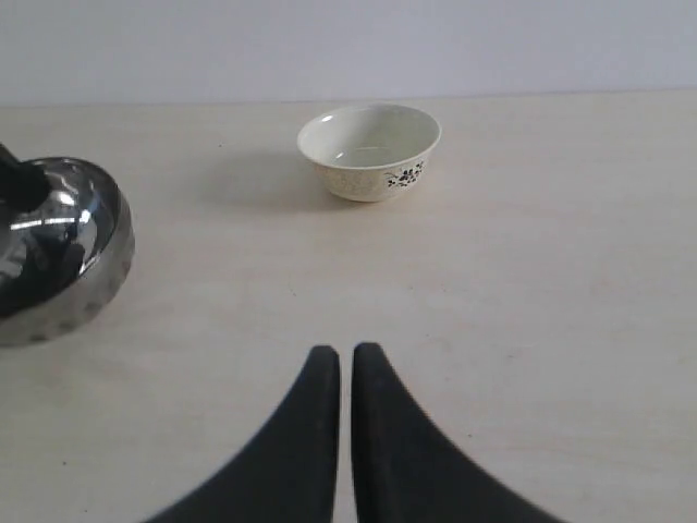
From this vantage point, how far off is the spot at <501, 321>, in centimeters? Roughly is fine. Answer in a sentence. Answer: The camera is separated from the spot at <501, 321> by 35 cm.
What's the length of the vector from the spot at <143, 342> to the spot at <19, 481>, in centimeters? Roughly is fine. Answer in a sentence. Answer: The direct distance between the spot at <143, 342> and the spot at <19, 481> works out to 10 cm.
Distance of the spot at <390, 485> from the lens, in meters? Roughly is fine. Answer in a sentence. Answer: The spot at <390, 485> lies at roughly 0.07 m from the camera.
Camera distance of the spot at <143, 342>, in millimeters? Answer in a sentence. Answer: The spot at <143, 342> has a depth from the camera of 368 mm.
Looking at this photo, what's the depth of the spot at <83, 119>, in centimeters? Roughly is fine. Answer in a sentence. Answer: From the lens, the spot at <83, 119> is about 70 cm away.
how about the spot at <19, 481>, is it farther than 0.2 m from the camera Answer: yep
